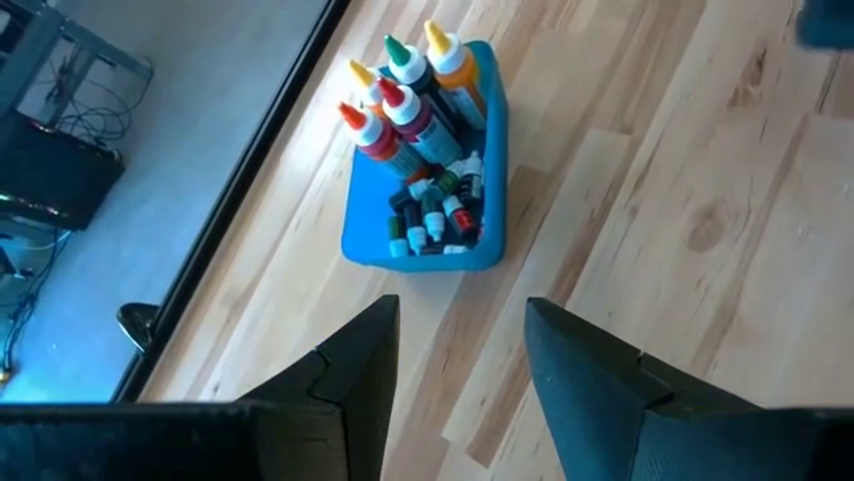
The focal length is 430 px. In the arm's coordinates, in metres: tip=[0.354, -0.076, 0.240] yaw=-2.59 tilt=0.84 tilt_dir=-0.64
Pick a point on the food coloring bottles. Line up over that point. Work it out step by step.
Food coloring bottles: pixel (399, 92)
Spot straight below the gripper: (573, 393)
Gap right in the image ≈ -0.087 m
Gap up in the image ≈ 0.212 m
Image right, in the arm's axes = (cos(yaw), sin(yaw)) = (cos(-2.59), sin(-2.59)) = (-0.852, -0.524)
Image up, in the arm's axes = (-sin(yaw), cos(yaw)) = (0.524, -0.852)
Move = gap right × image right + gap up × image up = -0.087 × (-0.852, -0.524) + 0.212 × (0.524, -0.852) = (0.185, -0.135) m
Target = tip + move = (0.354, -0.076) + (0.185, -0.135) = (0.539, -0.211) m
Distance to move = √(0.185² + (-0.135)²) = 0.229 m
Lined up before moving (within 0.02 m)? 0.229 ≥ 0.02, so no
